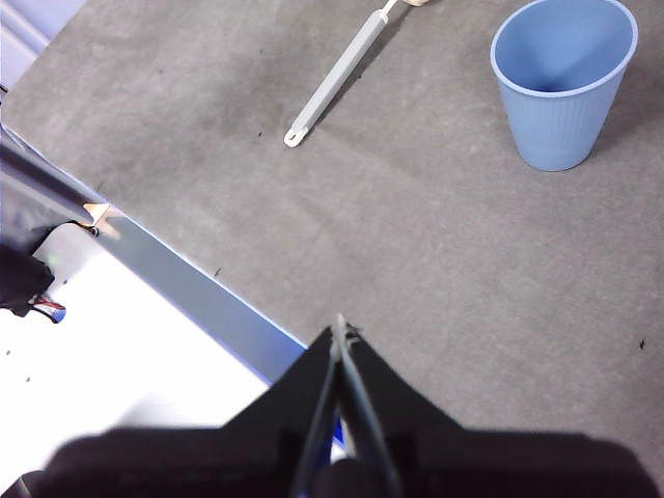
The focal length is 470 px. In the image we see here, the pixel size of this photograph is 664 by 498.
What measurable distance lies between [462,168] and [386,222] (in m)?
0.079

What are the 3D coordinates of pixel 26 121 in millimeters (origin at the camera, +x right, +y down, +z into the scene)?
(-438, -176, 654)

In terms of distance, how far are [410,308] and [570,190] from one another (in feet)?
0.499

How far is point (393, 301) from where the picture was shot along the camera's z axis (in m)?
0.375

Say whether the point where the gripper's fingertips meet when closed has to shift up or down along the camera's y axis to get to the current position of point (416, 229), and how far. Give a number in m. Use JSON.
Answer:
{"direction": "up", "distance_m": 0.041}

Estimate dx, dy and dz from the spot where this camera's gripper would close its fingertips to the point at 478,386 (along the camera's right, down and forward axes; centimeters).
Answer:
(9.8, 7.2, 19.6)

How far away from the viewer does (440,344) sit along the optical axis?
0.350m

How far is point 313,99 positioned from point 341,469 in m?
0.437

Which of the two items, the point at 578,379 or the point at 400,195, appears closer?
the point at 578,379

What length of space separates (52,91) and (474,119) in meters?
0.590

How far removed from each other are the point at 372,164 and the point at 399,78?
0.318 ft

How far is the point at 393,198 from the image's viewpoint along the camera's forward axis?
41.0cm

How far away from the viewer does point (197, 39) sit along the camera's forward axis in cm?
59.1

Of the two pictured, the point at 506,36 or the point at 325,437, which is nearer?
the point at 325,437

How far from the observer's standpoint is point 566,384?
12.28 inches

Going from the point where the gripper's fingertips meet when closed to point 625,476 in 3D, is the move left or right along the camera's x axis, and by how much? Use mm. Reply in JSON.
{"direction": "right", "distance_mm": 33}

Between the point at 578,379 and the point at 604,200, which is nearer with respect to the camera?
the point at 578,379

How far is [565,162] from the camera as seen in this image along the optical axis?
35.4 cm

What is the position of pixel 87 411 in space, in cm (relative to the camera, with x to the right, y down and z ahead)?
(-23.4, 15.2, 43.6)

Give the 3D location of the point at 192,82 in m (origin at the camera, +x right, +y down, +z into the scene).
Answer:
(-0.177, -0.198, 0.563)

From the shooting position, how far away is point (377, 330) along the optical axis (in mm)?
371

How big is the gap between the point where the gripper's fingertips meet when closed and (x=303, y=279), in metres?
0.278

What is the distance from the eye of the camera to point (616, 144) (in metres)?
0.361

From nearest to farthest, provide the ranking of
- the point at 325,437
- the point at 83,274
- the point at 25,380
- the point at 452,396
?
the point at 325,437 → the point at 452,396 → the point at 25,380 → the point at 83,274

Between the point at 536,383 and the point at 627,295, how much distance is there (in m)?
0.086

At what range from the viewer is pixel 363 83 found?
47.2 cm

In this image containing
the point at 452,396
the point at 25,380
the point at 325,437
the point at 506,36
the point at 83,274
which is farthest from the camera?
the point at 83,274
